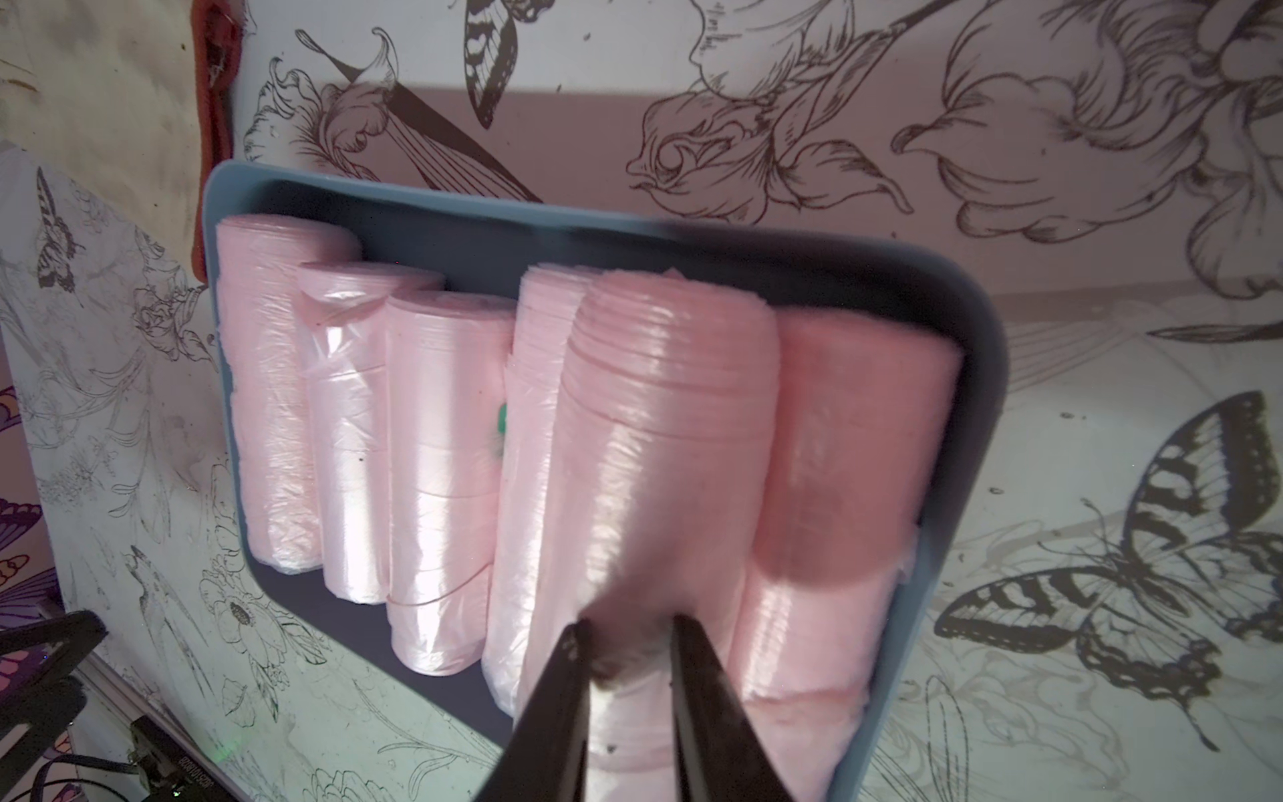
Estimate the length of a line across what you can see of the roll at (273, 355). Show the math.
Physical size ≈ 13.8 cm
Edges: (249, 549), (291, 217)
Apparent size = √((291 - 249)² + (549 - 217)²) = 335 px
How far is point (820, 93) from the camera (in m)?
0.125
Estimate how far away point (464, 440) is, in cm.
14.4
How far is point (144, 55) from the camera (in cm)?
21.8
